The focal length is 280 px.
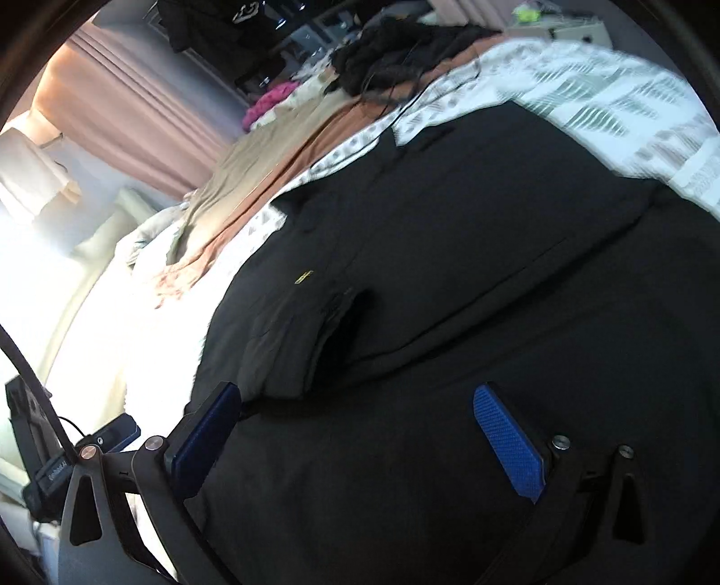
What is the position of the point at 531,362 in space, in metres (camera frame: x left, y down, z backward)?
(-0.111, 0.038, -0.150)

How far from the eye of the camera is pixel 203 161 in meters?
1.315

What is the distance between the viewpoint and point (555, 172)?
0.204 meters

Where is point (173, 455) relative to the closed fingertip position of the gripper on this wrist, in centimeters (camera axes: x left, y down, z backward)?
(5.4, 0.8, 7.0)

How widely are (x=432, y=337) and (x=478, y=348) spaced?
3.9 centimetres

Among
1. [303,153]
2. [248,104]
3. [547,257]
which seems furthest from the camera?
[248,104]

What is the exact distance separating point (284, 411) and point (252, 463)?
0.072 meters

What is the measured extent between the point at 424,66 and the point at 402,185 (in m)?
0.484

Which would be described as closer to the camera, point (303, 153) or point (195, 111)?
point (303, 153)

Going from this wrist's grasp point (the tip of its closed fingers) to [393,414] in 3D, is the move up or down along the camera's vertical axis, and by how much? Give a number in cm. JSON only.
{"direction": "down", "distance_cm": 4.6}

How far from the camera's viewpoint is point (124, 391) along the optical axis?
36.31 inches

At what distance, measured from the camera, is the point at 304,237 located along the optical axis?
17.89 inches

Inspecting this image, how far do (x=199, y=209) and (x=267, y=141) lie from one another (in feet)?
1.502

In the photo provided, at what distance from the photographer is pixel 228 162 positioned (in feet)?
3.926

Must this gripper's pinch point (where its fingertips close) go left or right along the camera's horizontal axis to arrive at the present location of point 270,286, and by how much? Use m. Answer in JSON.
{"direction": "left", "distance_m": 0.137}

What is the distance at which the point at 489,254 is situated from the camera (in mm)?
213

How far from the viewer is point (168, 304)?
0.883m

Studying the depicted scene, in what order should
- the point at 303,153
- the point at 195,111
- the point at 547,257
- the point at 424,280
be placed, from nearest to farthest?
the point at 547,257
the point at 424,280
the point at 303,153
the point at 195,111

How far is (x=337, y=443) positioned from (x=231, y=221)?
0.858m

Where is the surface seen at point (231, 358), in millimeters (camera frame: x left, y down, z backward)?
(192, 87, -397)

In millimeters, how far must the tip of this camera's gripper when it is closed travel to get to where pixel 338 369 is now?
127

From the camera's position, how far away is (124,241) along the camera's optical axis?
1095 millimetres

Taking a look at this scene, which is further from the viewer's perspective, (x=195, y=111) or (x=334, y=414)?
(x=195, y=111)

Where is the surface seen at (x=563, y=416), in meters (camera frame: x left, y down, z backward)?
(-0.119, 0.065, -0.118)

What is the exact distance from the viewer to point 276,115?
1.216 metres

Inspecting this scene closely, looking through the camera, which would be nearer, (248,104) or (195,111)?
(195,111)

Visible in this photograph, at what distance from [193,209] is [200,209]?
5.5 cm
